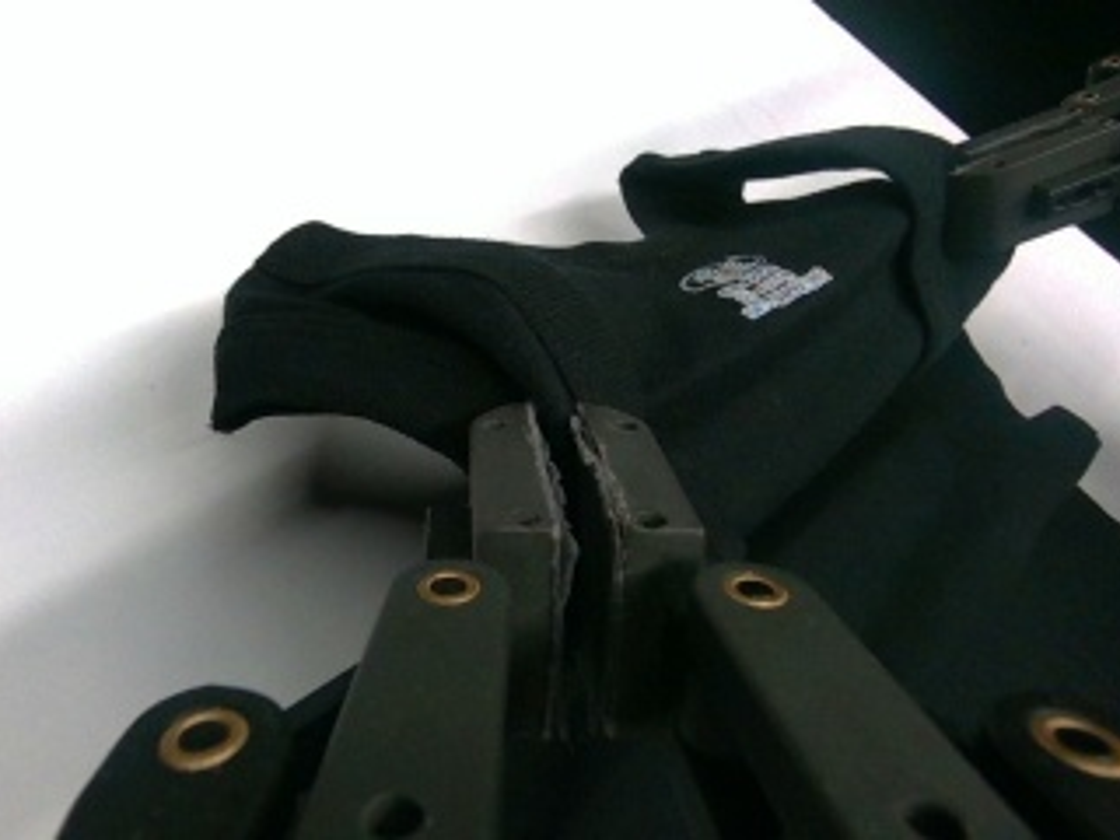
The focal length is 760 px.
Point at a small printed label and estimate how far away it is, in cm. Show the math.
Location: (754, 281)
Edge pixels: (680, 288), (820, 288)
Apparent size = 820 - 680 = 140 px
Actual size ≈ 3.5 cm
Distance from the camera = focal length * actual size / apparent size = 760 * 3.5 / 140 = 19.0 cm
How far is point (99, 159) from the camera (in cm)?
21.0
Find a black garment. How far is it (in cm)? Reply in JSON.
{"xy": [866, 474], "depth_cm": 24.6}
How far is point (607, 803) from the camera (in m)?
0.162
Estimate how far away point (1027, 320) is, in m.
0.362
